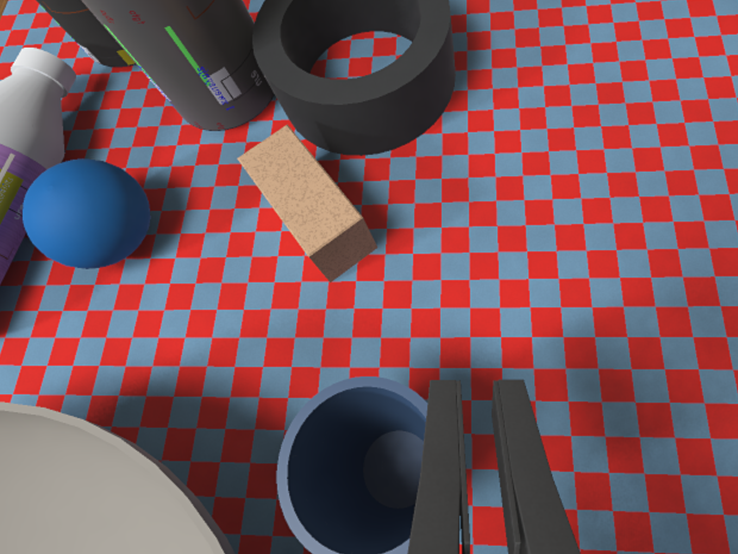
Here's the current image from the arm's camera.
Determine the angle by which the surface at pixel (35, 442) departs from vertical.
36°
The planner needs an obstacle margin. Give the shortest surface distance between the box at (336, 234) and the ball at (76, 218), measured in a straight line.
56 mm
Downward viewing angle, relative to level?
68°
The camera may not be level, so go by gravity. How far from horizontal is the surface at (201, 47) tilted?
90°
